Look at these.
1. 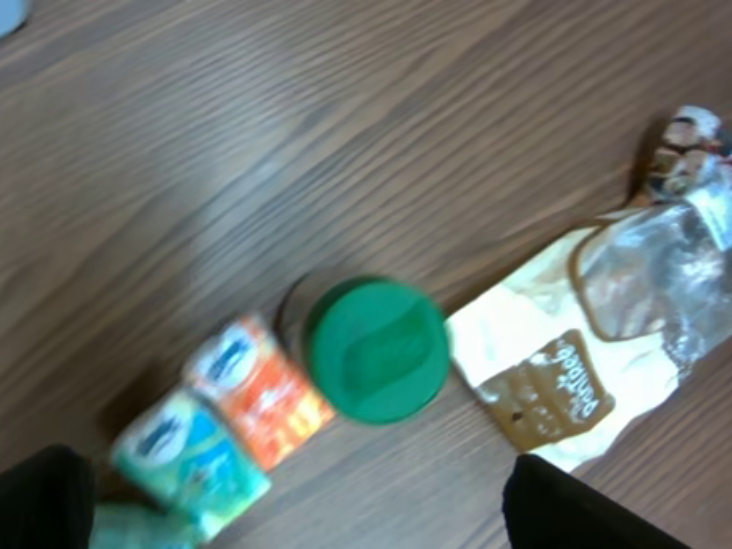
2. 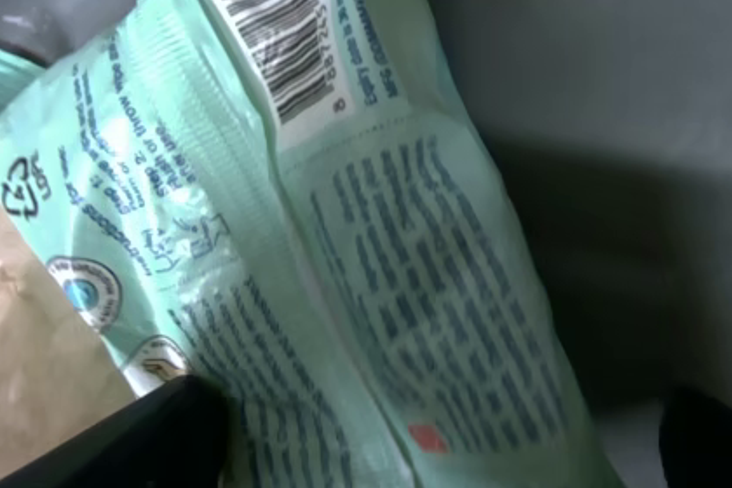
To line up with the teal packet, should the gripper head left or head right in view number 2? Left
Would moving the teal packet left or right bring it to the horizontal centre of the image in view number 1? Right
